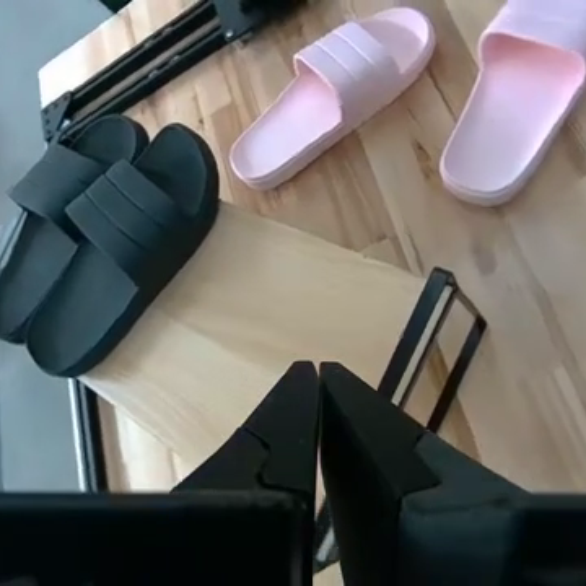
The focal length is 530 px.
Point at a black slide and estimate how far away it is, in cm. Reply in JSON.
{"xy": [140, 214], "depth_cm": 41.3}
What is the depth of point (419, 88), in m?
0.547
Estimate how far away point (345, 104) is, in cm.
52.9
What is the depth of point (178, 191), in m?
0.432
